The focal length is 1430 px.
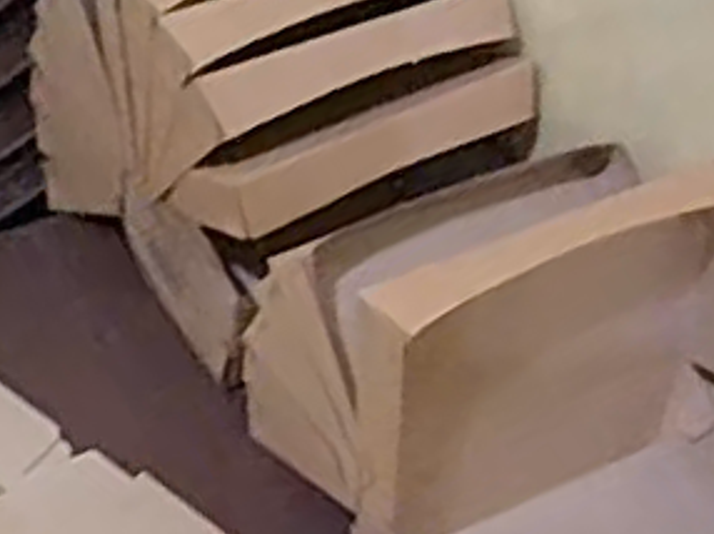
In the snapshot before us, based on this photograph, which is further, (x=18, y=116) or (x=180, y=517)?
(x=18, y=116)

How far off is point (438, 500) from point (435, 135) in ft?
0.595

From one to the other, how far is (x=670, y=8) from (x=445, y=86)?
12.4 centimetres

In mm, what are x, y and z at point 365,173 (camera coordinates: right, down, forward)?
(4, -45, 697)

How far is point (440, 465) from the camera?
66.5 cm

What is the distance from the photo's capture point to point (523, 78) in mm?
736

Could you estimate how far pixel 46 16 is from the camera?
76.5cm

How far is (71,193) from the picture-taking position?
832 millimetres

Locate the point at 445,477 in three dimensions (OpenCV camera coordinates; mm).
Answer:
(41, 98, 665)

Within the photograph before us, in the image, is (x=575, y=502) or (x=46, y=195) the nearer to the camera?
(x=575, y=502)

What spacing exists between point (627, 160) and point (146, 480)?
27.5 cm

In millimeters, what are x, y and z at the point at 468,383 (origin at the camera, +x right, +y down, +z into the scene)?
(52, 54, 669)

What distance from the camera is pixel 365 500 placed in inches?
23.91

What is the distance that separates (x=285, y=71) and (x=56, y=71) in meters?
0.172

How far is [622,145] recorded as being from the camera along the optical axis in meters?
0.694

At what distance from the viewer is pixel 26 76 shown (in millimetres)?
824

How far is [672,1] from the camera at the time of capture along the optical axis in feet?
2.102

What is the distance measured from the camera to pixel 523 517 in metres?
0.667

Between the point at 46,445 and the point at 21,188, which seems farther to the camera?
the point at 21,188

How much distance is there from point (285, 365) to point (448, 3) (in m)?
0.206

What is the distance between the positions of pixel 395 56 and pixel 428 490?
0.690ft
